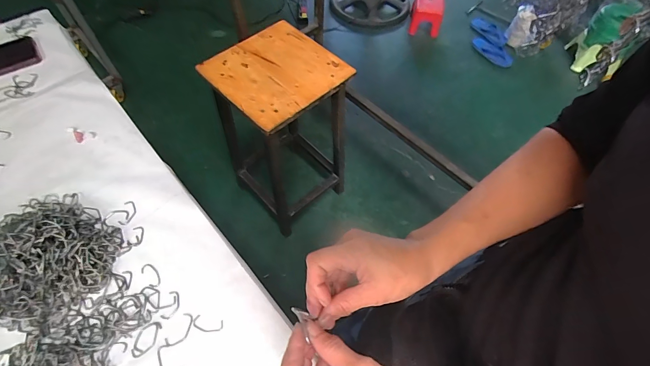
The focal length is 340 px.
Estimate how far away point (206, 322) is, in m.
0.406
